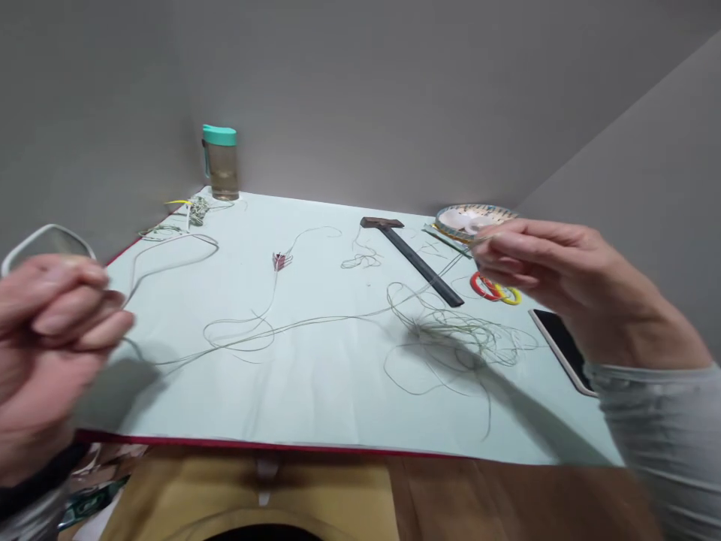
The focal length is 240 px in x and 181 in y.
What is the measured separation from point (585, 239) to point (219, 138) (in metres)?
0.548

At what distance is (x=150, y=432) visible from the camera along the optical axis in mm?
170

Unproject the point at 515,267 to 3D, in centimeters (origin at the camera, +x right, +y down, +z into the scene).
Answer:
(11.9, -0.3, 21.9)

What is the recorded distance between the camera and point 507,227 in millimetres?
200

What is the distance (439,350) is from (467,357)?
0.129ft

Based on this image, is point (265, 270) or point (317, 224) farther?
point (317, 224)

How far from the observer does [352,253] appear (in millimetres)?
468

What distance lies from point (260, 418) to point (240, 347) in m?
0.092

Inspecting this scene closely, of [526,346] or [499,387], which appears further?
[526,346]

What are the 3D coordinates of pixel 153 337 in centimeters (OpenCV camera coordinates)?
(-23.5, 10.3, 22.8)

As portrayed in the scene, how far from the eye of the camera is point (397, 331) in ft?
1.143

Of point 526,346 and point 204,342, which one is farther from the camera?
point 526,346

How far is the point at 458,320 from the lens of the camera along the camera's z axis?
0.406 meters

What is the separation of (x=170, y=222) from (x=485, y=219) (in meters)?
0.695

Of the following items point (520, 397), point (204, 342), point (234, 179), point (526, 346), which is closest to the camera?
point (204, 342)

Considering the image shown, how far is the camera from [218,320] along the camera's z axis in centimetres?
26.9

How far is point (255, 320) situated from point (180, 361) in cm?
9.6

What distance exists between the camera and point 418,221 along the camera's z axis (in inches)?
25.98

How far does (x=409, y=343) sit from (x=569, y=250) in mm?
224

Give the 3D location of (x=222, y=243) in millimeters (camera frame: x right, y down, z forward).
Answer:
(-245, -64, 382)

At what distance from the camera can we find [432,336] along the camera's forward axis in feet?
1.190

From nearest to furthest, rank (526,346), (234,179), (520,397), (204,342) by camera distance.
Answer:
(204,342) → (520,397) → (526,346) → (234,179)

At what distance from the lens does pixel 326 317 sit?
325 mm
